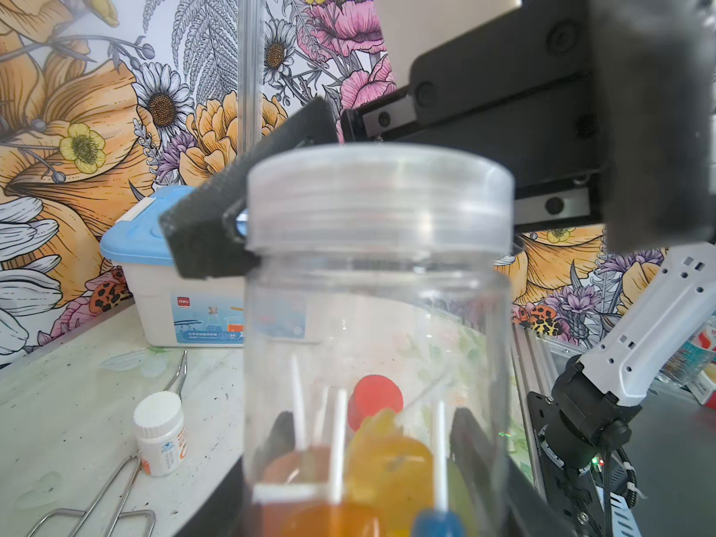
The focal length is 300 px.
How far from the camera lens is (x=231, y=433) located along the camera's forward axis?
416 millimetres

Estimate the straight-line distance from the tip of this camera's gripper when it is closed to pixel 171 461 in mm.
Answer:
377

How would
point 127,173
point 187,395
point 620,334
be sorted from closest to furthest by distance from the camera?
1. point 620,334
2. point 187,395
3. point 127,173

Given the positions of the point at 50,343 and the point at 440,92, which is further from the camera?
the point at 50,343

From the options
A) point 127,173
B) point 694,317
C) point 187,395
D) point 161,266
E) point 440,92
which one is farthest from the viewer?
point 127,173

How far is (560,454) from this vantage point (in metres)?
0.421

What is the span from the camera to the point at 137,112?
20.67 inches

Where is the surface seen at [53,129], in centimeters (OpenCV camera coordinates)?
(-41.5, -17.8, 43.3)

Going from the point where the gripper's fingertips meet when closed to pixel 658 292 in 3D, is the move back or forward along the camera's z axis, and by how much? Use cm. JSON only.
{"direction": "forward", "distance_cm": 22.9}

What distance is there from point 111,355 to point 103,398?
78mm

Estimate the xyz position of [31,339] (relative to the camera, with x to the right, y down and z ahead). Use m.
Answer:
(-0.492, 0.101, 0.491)

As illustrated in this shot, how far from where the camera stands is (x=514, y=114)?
0.290 ft

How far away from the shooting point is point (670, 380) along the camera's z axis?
2.067 ft

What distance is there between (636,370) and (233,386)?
1.757 ft

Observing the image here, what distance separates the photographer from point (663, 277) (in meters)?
0.325

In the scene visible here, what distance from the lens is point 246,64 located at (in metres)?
0.681

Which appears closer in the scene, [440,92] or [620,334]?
[440,92]

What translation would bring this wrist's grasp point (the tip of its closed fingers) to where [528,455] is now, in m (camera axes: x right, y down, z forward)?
(0.252, 0.217, 0.351)

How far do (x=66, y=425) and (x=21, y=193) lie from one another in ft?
0.948

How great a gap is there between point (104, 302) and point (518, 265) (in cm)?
84.0

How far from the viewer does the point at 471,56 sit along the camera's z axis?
8.9 centimetres

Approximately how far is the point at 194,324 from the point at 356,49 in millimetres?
584

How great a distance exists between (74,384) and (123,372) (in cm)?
5.2

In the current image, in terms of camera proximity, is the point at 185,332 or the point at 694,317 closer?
the point at 694,317

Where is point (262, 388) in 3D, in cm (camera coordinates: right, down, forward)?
(-1.9, 2.3, 6.3)

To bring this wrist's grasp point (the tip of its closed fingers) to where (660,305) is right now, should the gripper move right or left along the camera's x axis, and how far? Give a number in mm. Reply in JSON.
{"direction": "right", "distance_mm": 338}

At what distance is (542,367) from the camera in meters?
0.616
